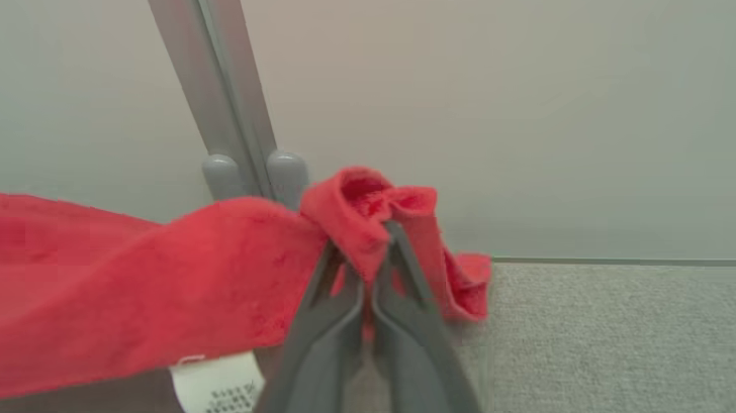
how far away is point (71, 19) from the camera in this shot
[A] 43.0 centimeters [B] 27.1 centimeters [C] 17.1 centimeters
A
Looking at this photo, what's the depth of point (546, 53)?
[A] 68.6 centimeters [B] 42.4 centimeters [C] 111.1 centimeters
B
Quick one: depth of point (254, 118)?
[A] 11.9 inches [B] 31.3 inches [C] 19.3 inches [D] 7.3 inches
C
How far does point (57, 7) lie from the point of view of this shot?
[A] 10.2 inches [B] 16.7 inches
B
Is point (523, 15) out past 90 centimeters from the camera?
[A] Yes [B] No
B
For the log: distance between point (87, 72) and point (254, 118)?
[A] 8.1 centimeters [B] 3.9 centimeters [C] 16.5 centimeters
C
